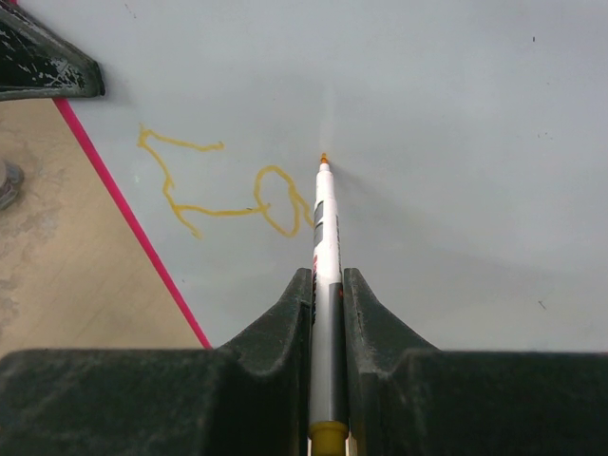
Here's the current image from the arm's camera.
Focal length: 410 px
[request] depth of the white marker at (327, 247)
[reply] 15.0 centimetres.
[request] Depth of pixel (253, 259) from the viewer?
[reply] 24.4 centimetres.
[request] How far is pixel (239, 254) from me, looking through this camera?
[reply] 24.2 centimetres.
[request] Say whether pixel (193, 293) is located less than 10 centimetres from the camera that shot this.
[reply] No.
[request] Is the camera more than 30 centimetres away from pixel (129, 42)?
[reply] No.
